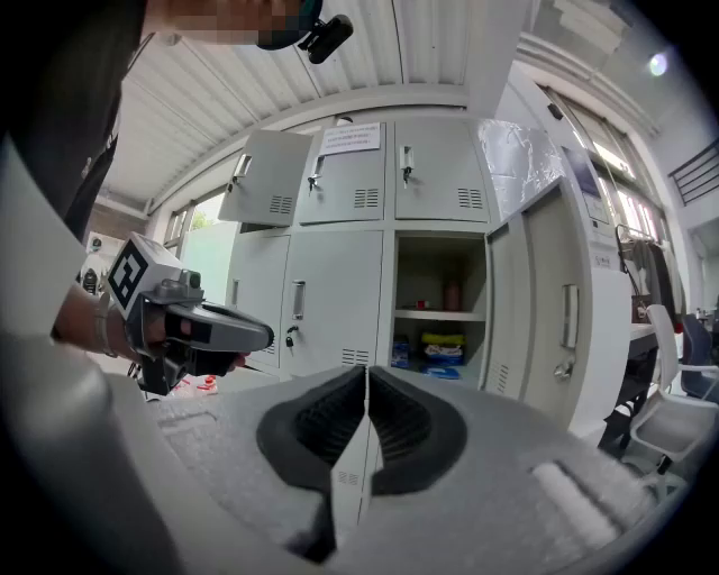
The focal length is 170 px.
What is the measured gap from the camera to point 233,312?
0.179m

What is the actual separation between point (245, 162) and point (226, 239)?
122.7 cm

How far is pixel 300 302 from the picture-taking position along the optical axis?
44.8 centimetres

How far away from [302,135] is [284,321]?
694mm

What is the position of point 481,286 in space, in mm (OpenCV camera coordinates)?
(395, 8, 496)

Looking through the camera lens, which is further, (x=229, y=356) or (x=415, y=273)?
(x=415, y=273)

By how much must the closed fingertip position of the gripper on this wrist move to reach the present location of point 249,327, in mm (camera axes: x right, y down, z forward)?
(-101, -12, 37)

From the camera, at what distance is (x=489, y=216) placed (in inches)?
14.64

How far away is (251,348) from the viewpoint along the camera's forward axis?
143 millimetres

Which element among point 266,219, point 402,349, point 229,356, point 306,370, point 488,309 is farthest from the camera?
point 402,349

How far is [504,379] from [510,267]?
239 millimetres

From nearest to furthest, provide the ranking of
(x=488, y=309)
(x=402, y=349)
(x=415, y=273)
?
(x=488, y=309) < (x=402, y=349) < (x=415, y=273)

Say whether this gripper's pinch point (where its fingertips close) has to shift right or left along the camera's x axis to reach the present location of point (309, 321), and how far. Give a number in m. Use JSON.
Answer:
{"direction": "left", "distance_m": 0.135}

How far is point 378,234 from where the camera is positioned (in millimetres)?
433

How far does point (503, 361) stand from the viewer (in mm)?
289

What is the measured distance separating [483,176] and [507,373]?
515 mm

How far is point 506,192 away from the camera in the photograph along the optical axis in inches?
15.52

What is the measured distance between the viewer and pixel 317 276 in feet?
1.476

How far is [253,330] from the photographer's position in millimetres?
144

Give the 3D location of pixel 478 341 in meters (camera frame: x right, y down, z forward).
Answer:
(0.388, 0.193, 0.489)

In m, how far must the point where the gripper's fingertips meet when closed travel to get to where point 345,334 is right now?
0.326

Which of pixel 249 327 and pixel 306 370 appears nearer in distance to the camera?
pixel 249 327

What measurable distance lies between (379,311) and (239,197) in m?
0.567

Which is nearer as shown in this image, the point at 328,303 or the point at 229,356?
the point at 229,356

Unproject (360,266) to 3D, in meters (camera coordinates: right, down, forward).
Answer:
(-0.006, -0.046, 0.434)

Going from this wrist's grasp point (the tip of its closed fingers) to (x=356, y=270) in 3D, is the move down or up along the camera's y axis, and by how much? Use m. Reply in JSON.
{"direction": "up", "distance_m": 0.090}

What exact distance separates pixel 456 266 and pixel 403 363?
0.511 metres
